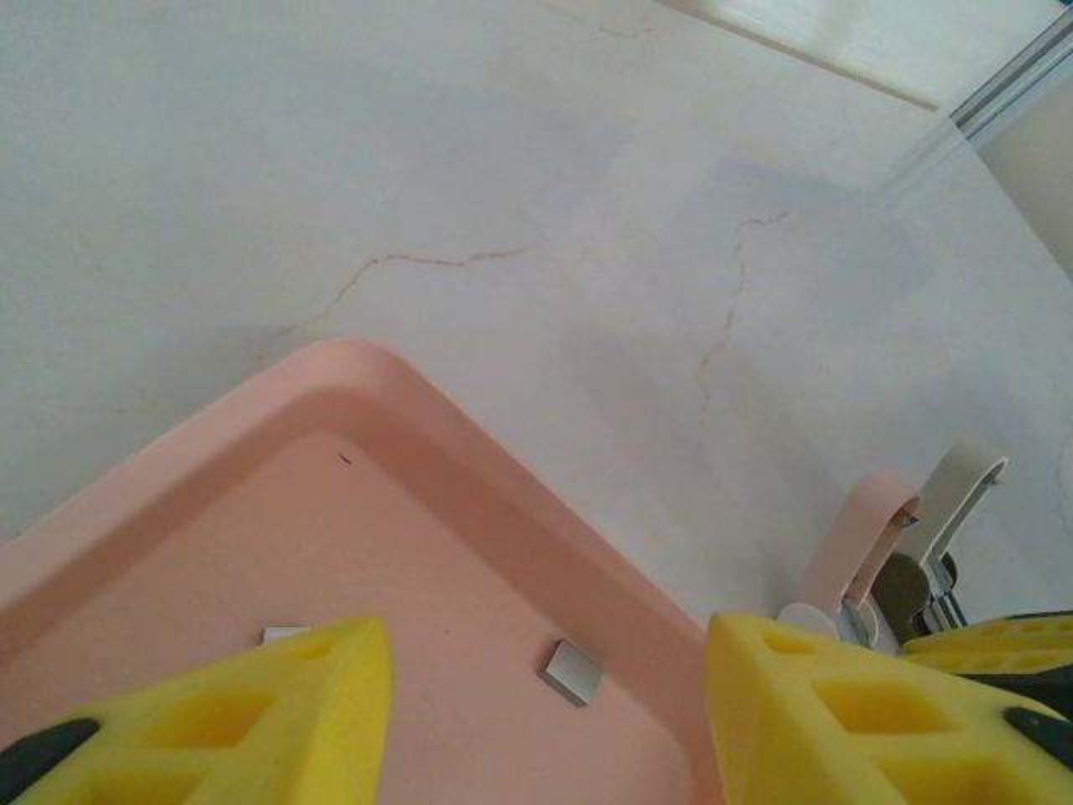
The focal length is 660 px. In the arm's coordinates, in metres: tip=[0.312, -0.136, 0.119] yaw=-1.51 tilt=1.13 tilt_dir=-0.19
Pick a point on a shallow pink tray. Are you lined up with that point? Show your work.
Shallow pink tray: pixel (329, 493)
Spot straight below the gripper: (364, 746)
Error right in the image ≈ -0.022 m
Error up in the image ≈ 0.066 m
Image right, in the arm's axes = (cos(yaw), sin(yaw)) = (cos(-1.51), sin(-1.51)) = (0.061, -0.998)
Image up, in the arm's axes = (-sin(yaw), cos(yaw)) = (0.998, 0.061)
Move = error right × image right + error up × image up = -0.022 × (0.061, -0.998) + 0.066 × (0.998, 0.061) = (0.065, 0.026) m
Goal = tip + move = (0.312, -0.136) + (0.065, 0.026) = (0.377, -0.110) m
Distance to move = √(0.065² + 0.026²) = 0.070 m
Lined up (within 0.02 m)? 0.070 ≥ 0.02, so no
